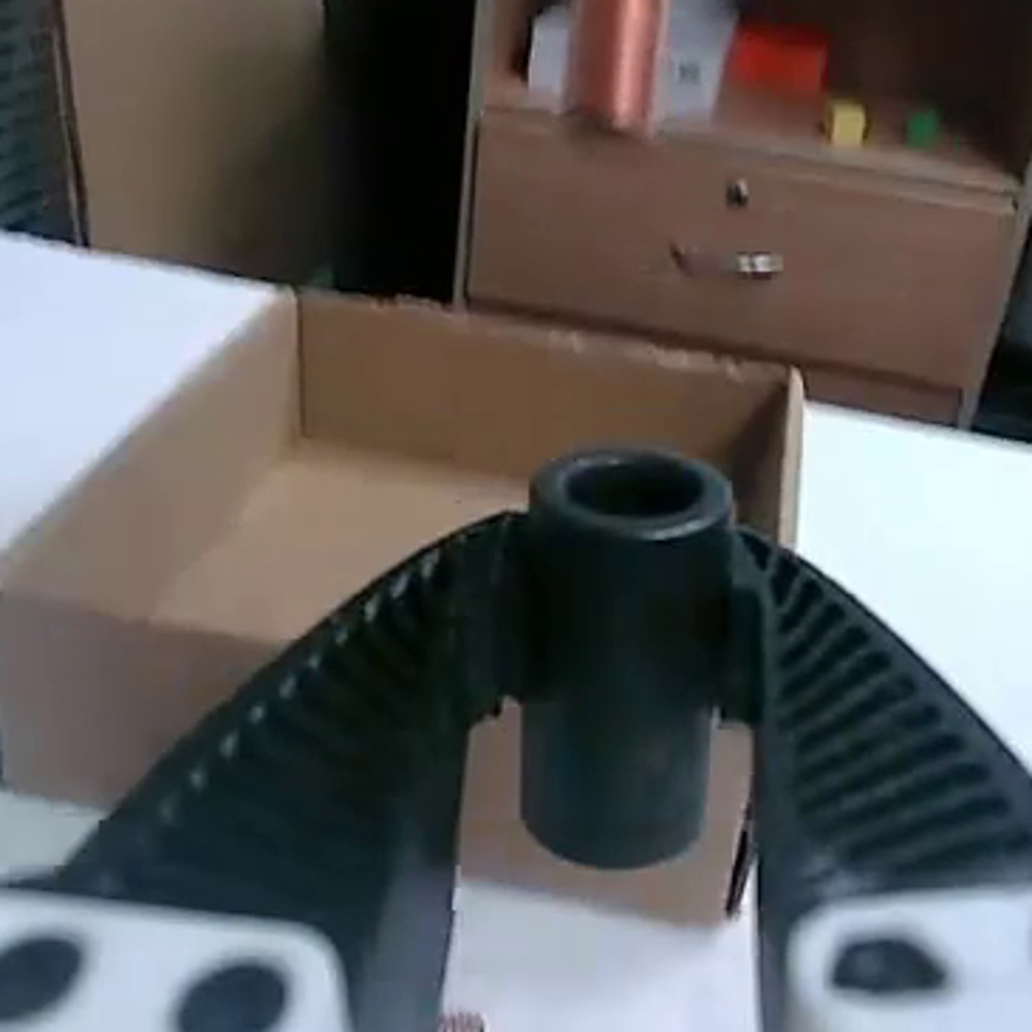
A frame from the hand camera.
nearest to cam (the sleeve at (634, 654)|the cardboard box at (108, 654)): sleeve
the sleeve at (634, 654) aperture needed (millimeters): 20
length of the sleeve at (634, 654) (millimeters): 42
